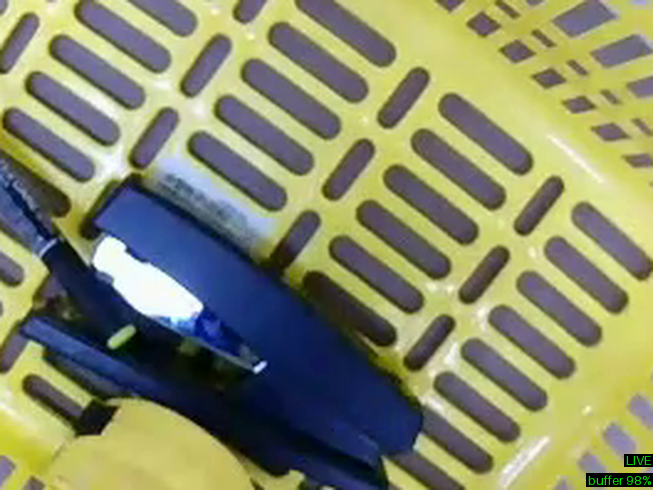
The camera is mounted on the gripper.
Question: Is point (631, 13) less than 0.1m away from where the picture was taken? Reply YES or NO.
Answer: NO

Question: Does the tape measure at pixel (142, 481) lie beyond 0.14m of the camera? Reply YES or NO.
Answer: YES

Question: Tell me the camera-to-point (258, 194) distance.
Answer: 0.276m

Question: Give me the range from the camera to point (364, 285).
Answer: 0.279m

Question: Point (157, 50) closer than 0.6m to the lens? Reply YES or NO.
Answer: YES

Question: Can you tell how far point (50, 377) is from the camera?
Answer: 0.282m

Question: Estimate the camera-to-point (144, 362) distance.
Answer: 0.263m

